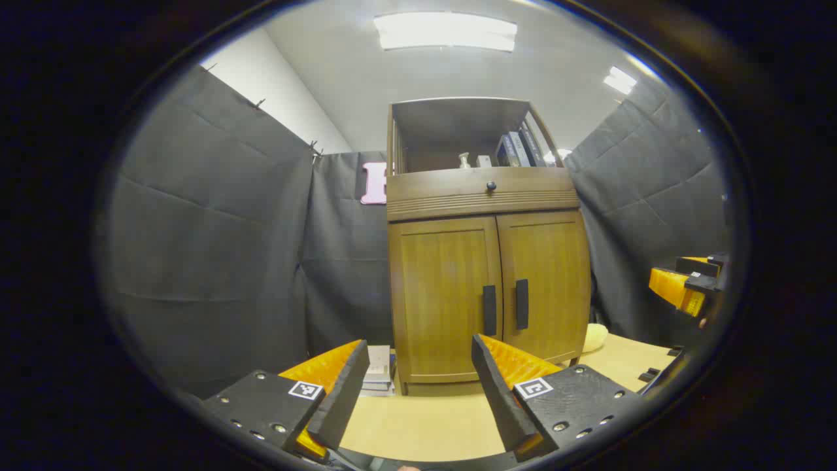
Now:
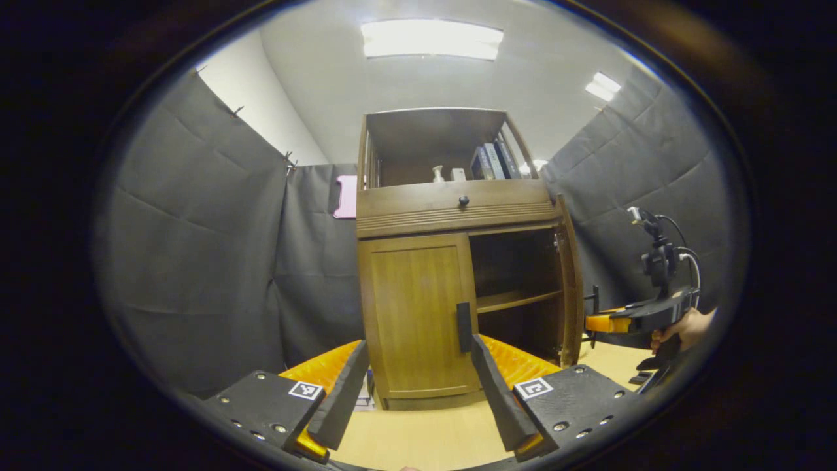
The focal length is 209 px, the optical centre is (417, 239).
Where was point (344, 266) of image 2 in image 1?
[371, 252]
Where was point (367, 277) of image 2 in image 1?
[396, 259]
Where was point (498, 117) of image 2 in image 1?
[521, 106]
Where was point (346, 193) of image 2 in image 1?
[373, 180]
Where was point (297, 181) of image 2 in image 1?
[323, 169]
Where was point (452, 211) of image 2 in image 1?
[480, 196]
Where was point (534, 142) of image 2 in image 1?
[558, 132]
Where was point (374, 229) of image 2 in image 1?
[403, 213]
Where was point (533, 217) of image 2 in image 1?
[559, 204]
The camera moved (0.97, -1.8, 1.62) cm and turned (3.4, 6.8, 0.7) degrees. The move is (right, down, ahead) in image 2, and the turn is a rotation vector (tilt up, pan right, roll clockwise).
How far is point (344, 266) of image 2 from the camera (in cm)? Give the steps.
Match in image 1: (371, 252)
Lens distortion: small
With the camera's turn undone = (371, 252) rotated by (-3.4, -6.8, -0.7) degrees = (344, 266)
Parallax in x = 344 − 344 = 0 px, too small to triangulate
Depth ≈ 112.2 cm
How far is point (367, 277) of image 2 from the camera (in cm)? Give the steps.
Match in image 1: (396, 259)
Lens distortion: small
With the camera's turn undone = (396, 259) rotated by (-3.4, -6.8, -0.7) degrees = (371, 273)
Parallax in x = 371 − 367 = 4 px, too small to triangulate
Depth ≈ 53.1 cm
